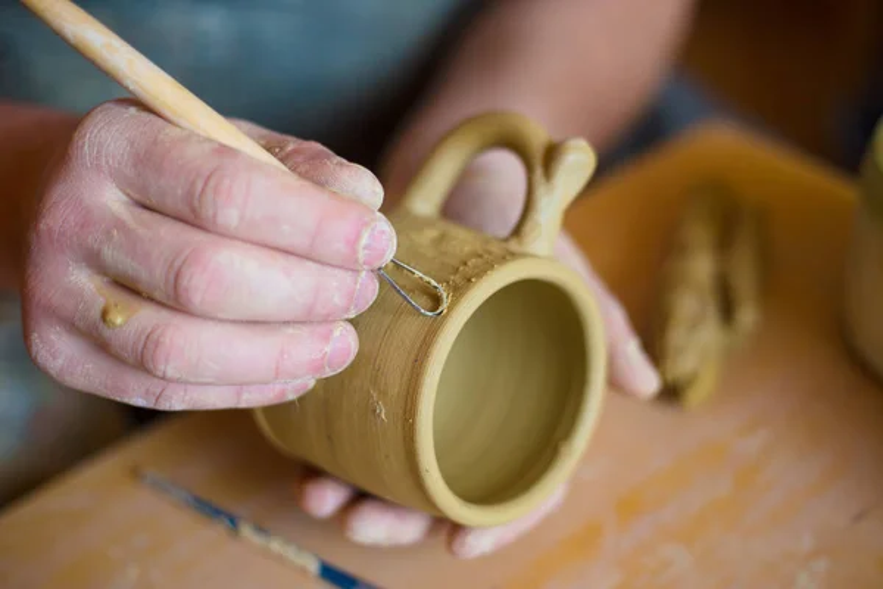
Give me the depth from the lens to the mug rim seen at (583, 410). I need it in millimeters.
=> ~425 mm
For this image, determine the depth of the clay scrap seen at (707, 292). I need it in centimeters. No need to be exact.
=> ~52 cm
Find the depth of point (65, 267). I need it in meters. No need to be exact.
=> ~0.38 m
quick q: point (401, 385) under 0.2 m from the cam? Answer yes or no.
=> no
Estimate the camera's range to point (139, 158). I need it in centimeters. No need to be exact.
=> ~36 cm
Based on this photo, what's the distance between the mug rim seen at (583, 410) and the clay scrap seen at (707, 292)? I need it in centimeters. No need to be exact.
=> ~11 cm
